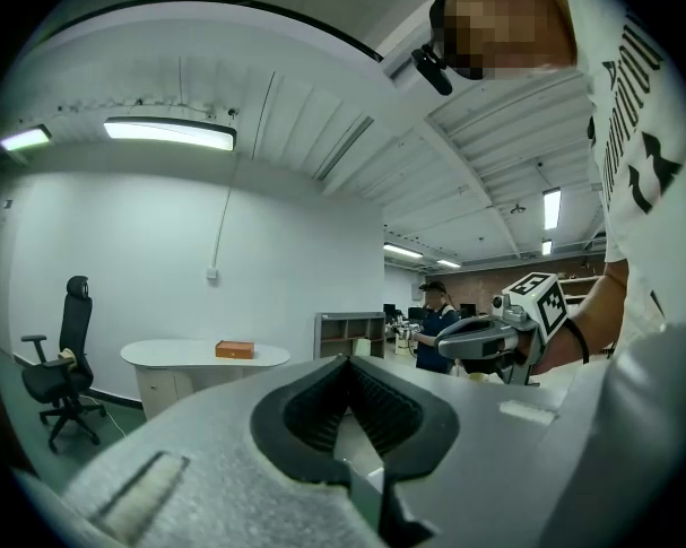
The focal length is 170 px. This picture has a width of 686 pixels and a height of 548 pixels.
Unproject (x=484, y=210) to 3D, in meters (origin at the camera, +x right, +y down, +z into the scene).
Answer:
(2.164, -0.978, 2.089)

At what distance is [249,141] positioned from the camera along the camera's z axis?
1265mm

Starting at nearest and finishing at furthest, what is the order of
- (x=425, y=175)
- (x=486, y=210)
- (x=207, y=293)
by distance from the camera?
(x=207, y=293), (x=425, y=175), (x=486, y=210)

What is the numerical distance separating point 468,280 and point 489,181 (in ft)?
14.802

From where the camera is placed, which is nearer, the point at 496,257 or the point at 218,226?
the point at 218,226

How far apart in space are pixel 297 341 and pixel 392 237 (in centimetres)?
282.8

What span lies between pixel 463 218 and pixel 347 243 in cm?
210.5

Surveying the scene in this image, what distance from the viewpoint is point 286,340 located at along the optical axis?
1.536 m

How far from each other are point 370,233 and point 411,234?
1622mm

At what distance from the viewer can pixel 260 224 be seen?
150.2 cm

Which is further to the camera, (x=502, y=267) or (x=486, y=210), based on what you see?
(x=502, y=267)

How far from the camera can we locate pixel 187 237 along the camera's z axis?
3.790 feet

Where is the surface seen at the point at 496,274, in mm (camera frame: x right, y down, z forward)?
(4788, -9, 4257)

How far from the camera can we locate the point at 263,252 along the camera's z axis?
1504 millimetres

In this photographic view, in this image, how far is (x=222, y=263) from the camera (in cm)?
130.4

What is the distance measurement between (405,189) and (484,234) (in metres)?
2.294

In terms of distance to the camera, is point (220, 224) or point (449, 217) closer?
point (220, 224)

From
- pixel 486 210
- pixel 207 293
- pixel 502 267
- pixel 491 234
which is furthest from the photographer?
pixel 502 267

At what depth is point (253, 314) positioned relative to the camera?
141.0 centimetres

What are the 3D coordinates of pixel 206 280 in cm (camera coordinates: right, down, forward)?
(-116.4, 5.6, 122.6)

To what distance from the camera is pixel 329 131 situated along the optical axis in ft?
4.059

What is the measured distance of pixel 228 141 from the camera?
0.886m

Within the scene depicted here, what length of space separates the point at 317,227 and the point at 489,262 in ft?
17.650
